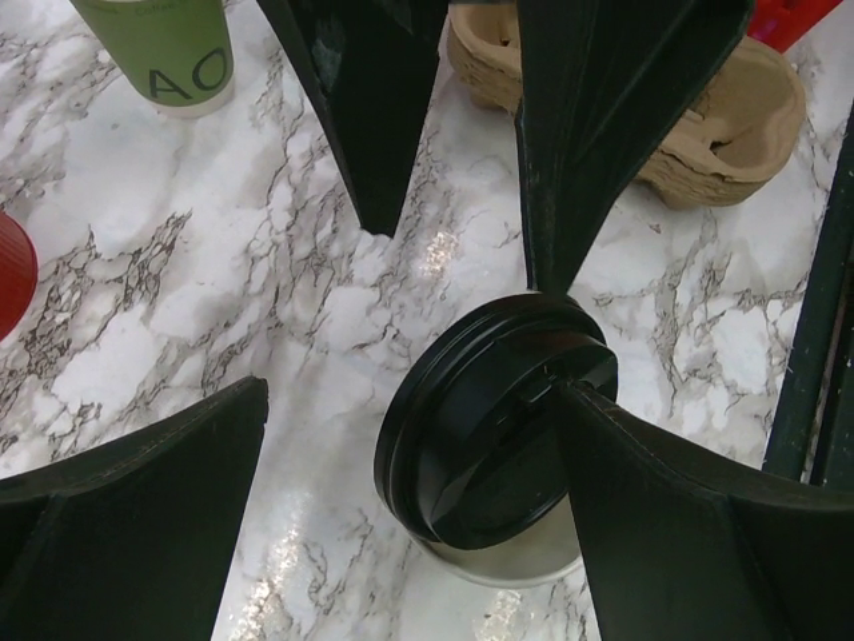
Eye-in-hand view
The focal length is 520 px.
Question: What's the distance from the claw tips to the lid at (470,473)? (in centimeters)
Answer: Estimated at 2.8 centimeters.

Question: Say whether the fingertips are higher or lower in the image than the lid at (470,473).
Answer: In the image, the fingertips appear higher than the lid at (470,473).

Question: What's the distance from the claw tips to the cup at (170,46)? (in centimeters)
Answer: Estimated at 25.5 centimeters.

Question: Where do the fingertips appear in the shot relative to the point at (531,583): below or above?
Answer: In the shot, the fingertips are above the point at (531,583).

